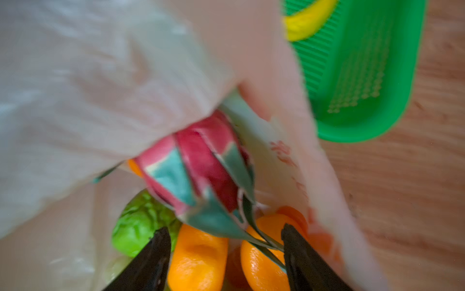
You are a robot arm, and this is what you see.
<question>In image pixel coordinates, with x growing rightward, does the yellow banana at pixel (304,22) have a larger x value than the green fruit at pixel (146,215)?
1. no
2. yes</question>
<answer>2.</answer>
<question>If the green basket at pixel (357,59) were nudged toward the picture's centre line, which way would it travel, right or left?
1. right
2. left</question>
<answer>2.</answer>
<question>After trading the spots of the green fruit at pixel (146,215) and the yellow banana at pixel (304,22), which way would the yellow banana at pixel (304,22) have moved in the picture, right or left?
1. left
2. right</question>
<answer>1.</answer>
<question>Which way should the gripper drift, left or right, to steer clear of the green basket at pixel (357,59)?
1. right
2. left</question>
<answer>2.</answer>
